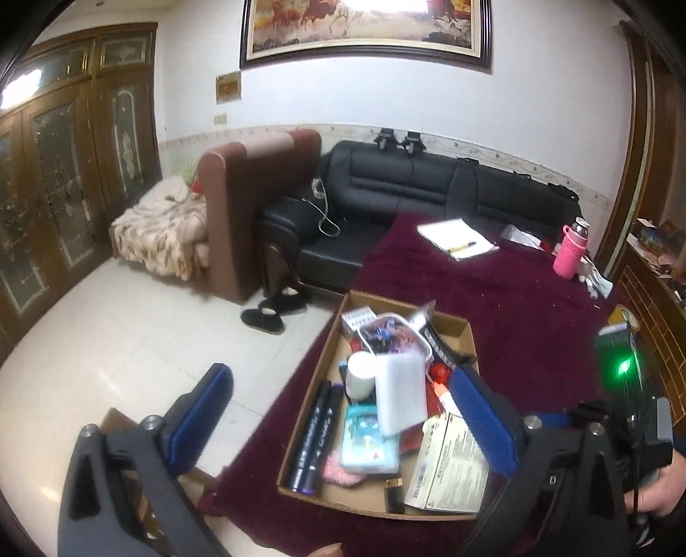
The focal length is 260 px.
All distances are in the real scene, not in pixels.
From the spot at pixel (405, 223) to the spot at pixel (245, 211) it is 0.90 metres.
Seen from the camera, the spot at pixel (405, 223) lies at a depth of 0.77 metres.
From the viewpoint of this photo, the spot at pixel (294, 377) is 0.34 metres away.
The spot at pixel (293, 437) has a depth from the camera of 0.23 metres.
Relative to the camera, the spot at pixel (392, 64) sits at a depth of 1.30 metres.
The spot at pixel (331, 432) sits 0.26 metres from the camera.
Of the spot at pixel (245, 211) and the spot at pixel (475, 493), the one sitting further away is the spot at pixel (245, 211).
